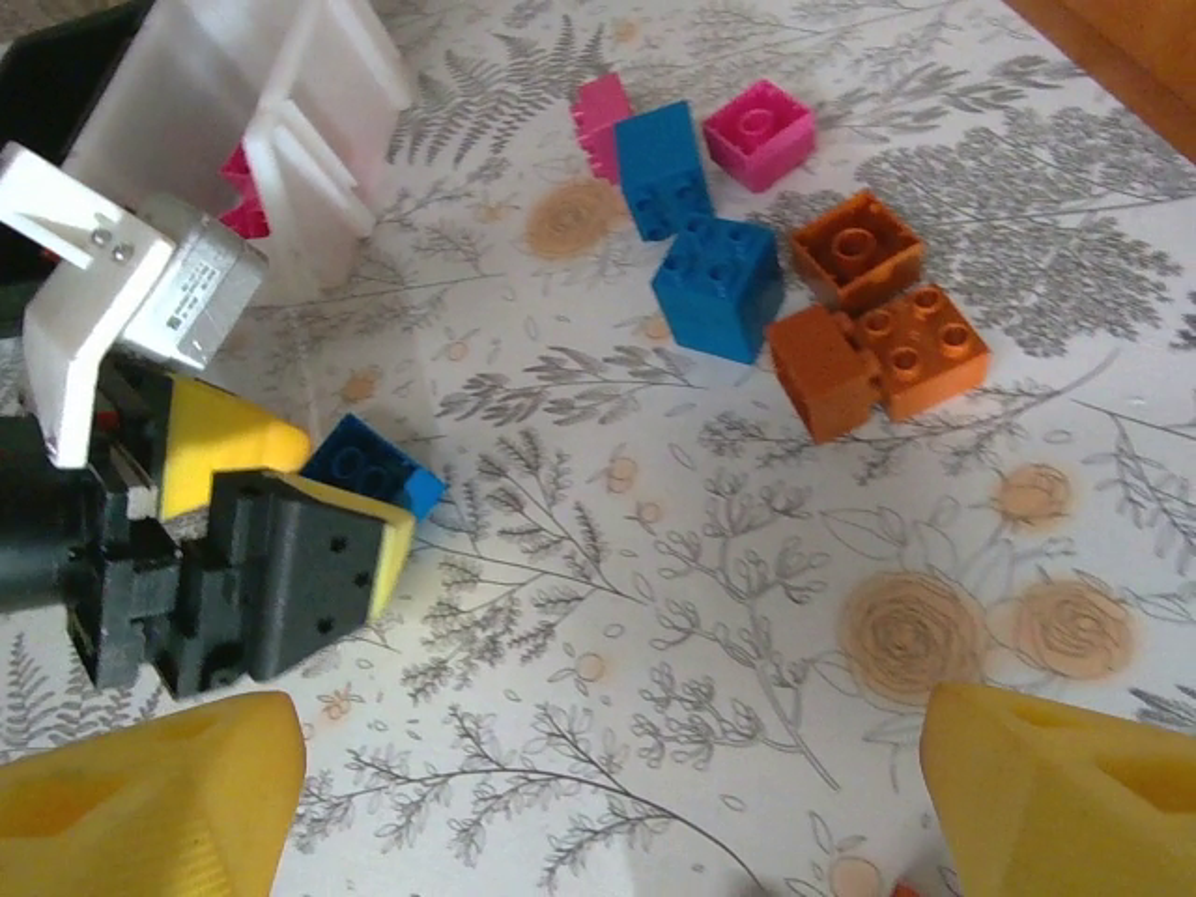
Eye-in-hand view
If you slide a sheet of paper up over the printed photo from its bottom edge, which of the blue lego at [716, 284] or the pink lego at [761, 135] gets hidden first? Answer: the blue lego
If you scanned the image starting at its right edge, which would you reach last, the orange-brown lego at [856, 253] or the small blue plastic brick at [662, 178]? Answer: the small blue plastic brick
